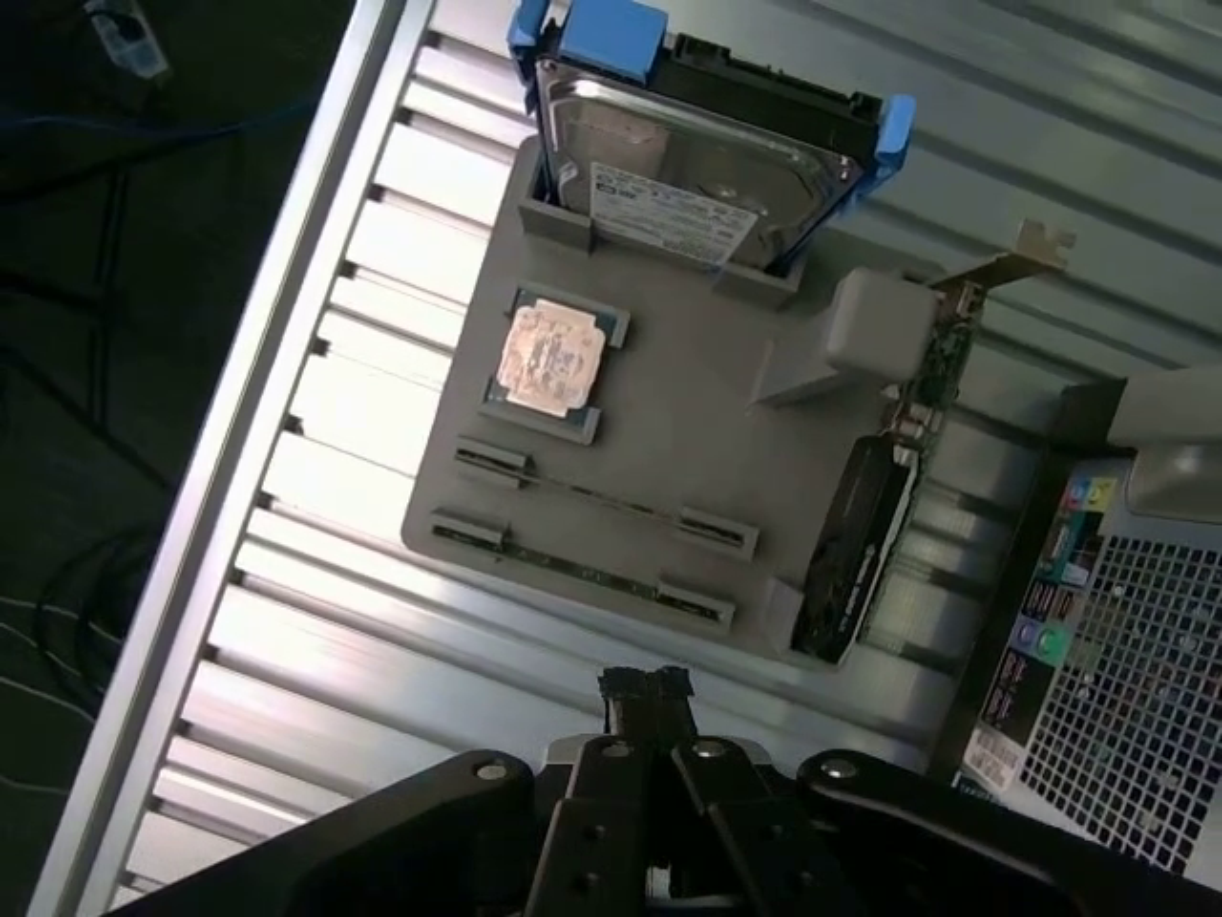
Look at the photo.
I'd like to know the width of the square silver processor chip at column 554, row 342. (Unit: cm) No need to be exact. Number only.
4
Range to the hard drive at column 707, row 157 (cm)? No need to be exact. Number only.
23
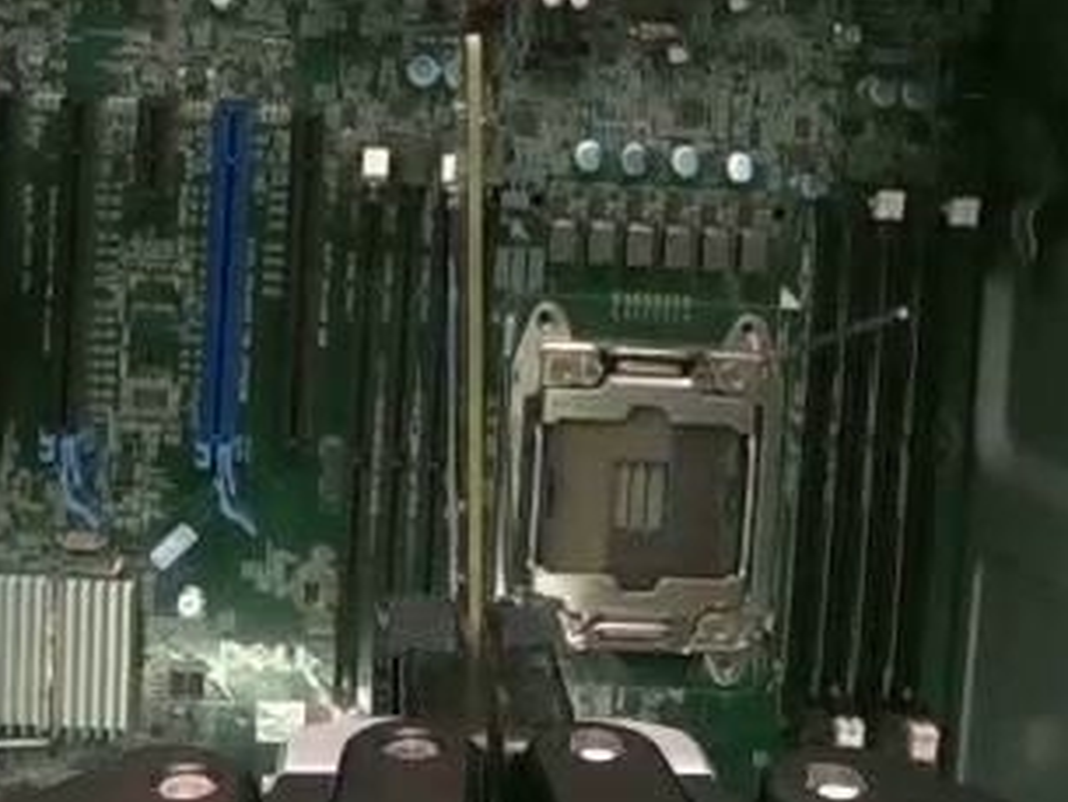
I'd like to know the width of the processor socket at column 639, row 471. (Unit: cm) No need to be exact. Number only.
7
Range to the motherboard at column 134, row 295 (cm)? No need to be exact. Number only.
38
